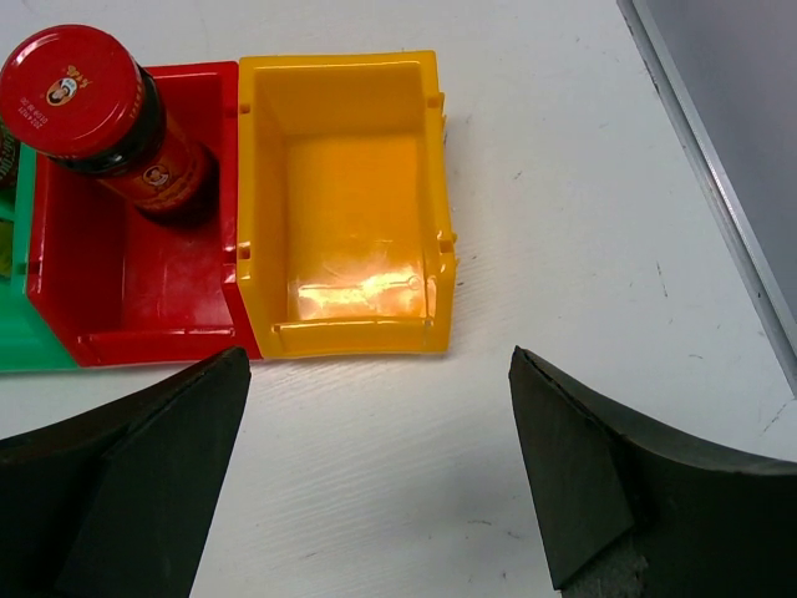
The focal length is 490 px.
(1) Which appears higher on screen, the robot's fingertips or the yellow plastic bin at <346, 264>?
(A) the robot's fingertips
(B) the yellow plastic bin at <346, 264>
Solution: B
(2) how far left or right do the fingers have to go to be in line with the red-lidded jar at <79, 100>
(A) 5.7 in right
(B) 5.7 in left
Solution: B
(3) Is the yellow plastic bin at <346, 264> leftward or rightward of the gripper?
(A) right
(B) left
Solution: B
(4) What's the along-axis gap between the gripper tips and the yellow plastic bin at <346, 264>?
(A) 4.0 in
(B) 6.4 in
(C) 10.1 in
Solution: B
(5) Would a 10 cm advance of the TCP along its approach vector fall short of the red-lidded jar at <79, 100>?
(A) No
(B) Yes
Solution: B
